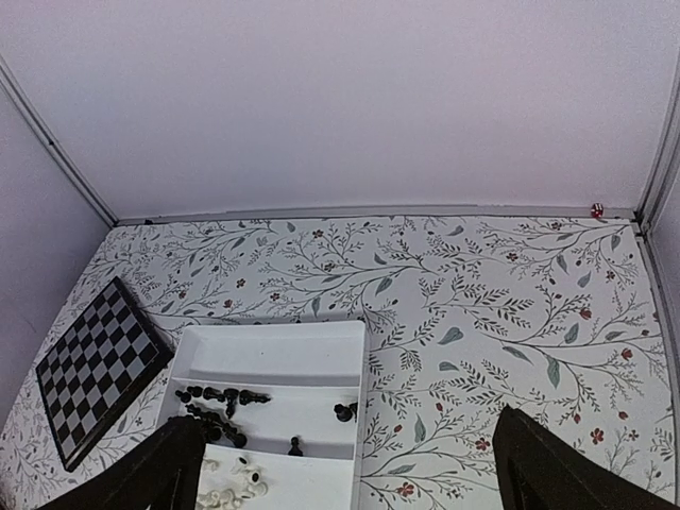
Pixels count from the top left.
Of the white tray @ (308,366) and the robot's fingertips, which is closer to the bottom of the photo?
the robot's fingertips
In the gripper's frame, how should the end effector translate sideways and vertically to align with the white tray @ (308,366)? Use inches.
1.6 in left and 8.7 in down
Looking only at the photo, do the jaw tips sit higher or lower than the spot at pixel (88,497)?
higher
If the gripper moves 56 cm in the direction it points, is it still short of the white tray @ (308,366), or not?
no
